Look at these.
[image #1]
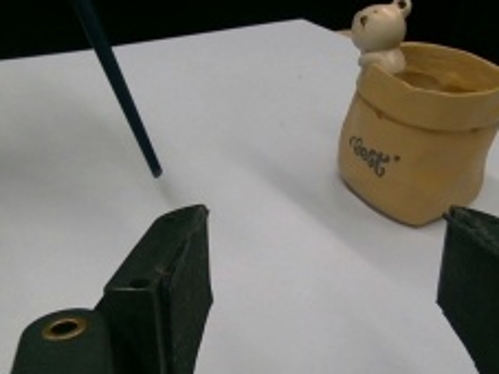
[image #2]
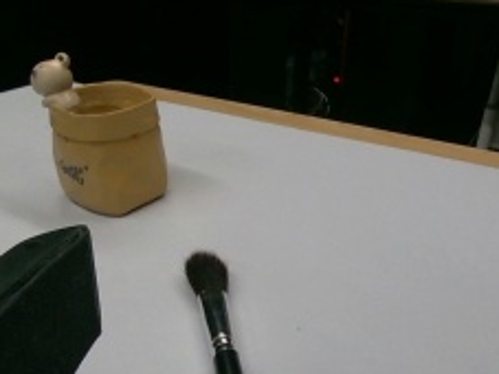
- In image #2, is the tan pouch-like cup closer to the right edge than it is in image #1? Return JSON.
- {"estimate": "no"}
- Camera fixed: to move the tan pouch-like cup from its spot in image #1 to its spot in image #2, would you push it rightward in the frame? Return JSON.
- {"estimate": "no"}
